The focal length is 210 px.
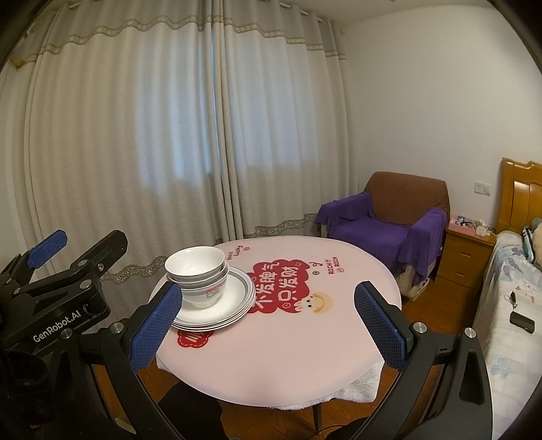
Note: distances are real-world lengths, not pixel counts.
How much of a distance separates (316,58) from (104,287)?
2.192 metres

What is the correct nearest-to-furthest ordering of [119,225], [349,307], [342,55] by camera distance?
[349,307], [119,225], [342,55]

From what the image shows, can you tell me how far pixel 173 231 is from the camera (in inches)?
41.31

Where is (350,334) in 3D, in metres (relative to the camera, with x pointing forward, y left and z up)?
(0.253, -0.123, -0.162)

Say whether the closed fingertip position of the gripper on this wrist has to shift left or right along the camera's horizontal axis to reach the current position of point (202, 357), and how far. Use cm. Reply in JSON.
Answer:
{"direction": "left", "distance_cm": 9.0}

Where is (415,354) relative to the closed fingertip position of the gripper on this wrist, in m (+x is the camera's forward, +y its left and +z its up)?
(-0.082, -0.051, -0.009)

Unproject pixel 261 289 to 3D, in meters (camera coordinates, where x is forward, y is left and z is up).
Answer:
(0.387, 0.010, -0.127)

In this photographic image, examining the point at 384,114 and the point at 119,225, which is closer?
the point at 119,225

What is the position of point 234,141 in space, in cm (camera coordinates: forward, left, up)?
(112.2, 18.4, 46.6)

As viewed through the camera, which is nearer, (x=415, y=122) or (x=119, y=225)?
(x=119, y=225)

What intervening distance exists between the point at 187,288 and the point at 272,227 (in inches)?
43.84

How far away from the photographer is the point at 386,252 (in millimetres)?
1040

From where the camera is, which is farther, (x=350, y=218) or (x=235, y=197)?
(x=350, y=218)

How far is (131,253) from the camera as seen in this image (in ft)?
3.126

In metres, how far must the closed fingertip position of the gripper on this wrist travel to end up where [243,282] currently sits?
0.259

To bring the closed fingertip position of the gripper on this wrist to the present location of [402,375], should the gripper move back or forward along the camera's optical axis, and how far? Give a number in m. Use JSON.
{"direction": "back", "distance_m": 0.087}

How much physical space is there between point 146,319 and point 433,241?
3.975ft

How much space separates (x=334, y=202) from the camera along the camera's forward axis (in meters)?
1.434

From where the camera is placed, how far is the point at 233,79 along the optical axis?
3.329 feet

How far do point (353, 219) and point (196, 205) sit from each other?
3.607 feet

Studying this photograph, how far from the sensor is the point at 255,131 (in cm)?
119.2

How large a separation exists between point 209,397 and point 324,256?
0.392 m

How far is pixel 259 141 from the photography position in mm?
1217

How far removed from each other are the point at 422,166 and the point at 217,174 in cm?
144.3

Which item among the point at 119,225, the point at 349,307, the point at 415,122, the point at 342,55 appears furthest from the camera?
the point at 342,55

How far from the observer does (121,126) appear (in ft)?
2.674

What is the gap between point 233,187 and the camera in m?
1.167
